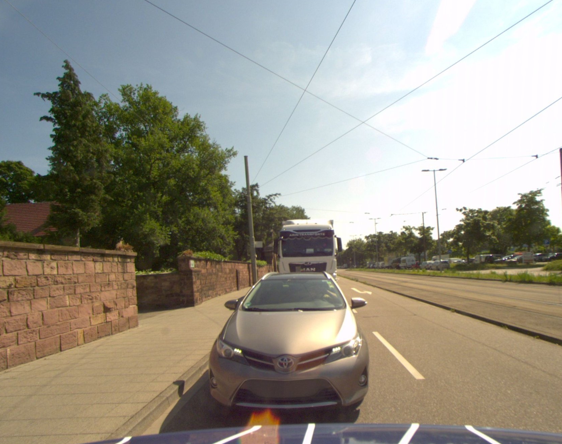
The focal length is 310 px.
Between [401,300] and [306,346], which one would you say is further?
[401,300]

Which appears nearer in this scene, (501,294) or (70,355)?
(70,355)

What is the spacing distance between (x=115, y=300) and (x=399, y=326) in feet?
23.3

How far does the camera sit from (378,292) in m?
17.0

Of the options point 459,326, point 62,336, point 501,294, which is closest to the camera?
point 62,336

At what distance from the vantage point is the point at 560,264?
2386cm

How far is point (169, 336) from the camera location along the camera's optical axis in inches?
295

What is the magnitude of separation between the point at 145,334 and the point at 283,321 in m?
5.58

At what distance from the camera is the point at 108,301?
729 centimetres

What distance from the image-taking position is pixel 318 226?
1369 cm

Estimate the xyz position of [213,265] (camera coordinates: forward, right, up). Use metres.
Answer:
(15.87, -3.35, -2.29)

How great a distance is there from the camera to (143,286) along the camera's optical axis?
13.3 metres

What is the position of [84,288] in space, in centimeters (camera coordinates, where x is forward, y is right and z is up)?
(662, -400, -141)

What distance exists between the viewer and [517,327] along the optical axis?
248 inches

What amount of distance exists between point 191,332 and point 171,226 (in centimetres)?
2176

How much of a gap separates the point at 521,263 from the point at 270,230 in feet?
113

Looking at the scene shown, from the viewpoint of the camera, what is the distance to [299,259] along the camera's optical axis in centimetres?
1263

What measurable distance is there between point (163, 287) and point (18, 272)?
8.16 m

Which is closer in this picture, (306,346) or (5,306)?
(306,346)

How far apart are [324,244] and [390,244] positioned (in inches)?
2517

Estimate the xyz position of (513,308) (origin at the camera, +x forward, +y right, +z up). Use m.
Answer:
(8.82, 7.47, -2.72)

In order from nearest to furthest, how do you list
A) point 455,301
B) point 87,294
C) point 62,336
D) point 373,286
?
point 62,336 < point 87,294 < point 455,301 < point 373,286

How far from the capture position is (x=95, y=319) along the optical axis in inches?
266
